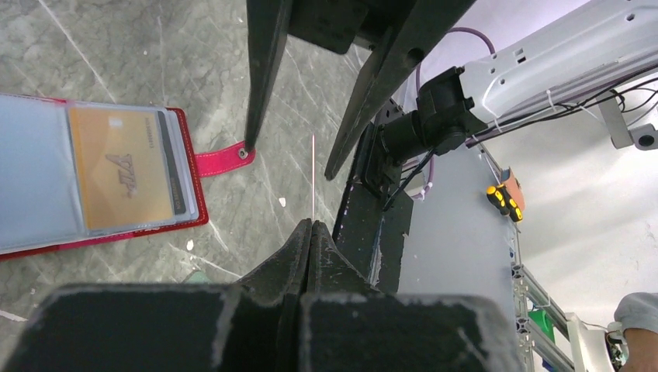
[request] The orange card at (117, 146) length, in centimeters? Format: JSON
[reply] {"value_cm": 8.5}
[request] Tell me the distance from the viewpoint to the red-edged folding card holder. (Unit: centimeters) Format: JSON
[reply] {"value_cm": 22.6}
